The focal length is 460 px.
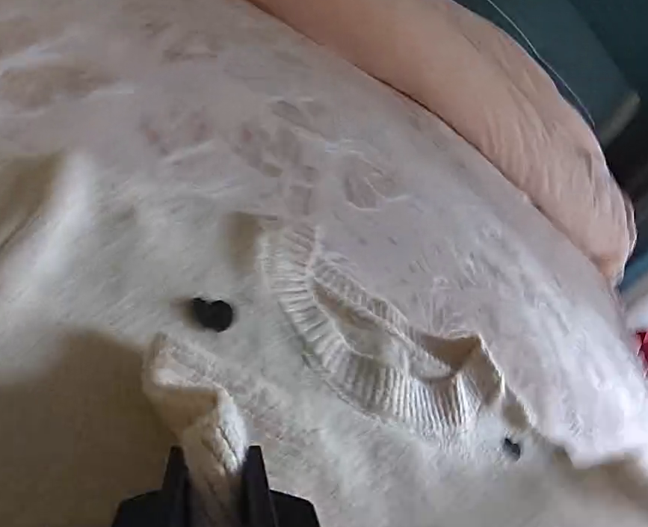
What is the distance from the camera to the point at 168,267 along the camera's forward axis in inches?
7.19

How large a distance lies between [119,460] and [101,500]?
0.014 meters

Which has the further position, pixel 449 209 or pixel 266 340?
pixel 449 209

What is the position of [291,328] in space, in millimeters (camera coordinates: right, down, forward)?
(-15, 30, 209)

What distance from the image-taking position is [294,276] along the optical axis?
23.3 cm

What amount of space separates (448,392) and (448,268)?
139mm

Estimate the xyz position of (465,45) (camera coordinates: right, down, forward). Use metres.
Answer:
(0.282, -0.410, 0.769)

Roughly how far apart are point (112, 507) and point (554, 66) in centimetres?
189.8

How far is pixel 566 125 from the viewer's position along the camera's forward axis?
1175mm

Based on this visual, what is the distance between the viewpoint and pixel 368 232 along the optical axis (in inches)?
12.48

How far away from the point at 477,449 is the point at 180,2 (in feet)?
1.585

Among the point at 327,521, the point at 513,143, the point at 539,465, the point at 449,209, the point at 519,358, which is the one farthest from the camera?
the point at 513,143

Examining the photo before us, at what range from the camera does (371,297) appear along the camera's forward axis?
26.8 centimetres

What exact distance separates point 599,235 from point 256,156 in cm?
127.6

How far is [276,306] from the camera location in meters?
0.211

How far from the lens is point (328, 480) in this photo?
0.557ft

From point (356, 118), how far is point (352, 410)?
35.3 cm

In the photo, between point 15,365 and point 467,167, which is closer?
point 15,365

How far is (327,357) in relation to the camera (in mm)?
213

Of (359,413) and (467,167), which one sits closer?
(359,413)

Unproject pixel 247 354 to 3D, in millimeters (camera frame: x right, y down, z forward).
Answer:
(-31, 37, 182)

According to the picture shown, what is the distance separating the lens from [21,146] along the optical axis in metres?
0.170

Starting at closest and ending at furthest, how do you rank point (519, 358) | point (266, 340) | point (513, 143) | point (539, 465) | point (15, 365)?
1. point (15, 365)
2. point (266, 340)
3. point (539, 465)
4. point (519, 358)
5. point (513, 143)
